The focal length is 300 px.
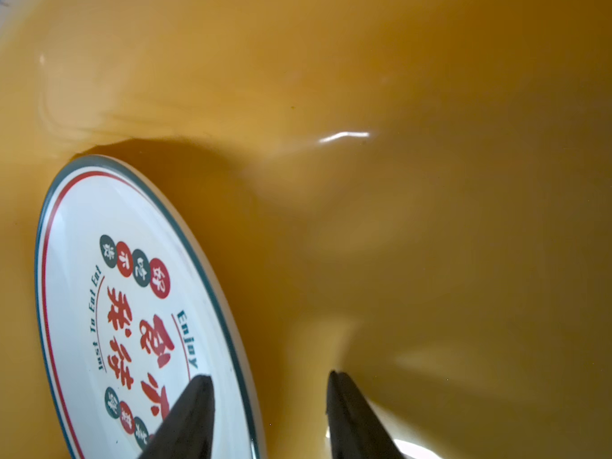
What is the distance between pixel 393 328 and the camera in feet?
0.304

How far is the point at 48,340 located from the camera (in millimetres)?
186

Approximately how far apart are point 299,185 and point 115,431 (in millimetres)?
195

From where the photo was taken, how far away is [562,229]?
7.2 cm

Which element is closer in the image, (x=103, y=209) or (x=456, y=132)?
(x=456, y=132)

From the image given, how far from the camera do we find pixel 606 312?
71mm

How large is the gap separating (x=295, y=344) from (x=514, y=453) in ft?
0.203

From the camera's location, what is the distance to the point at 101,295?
0.544 ft

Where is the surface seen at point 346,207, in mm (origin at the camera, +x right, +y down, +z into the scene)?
(11, -6, 92)

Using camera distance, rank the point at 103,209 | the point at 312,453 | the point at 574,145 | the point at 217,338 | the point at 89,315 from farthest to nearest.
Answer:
1. the point at 89,315
2. the point at 103,209
3. the point at 312,453
4. the point at 217,338
5. the point at 574,145

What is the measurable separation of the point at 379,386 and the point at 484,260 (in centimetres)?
4.7

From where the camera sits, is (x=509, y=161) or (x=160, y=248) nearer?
(x=509, y=161)

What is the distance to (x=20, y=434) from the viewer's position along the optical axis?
18.3 centimetres

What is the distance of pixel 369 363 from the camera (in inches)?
3.85

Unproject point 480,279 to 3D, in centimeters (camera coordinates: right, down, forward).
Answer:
(4.2, 1.1, 8.0)

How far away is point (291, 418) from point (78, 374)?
0.543 ft

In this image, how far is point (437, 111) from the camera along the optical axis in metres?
0.076
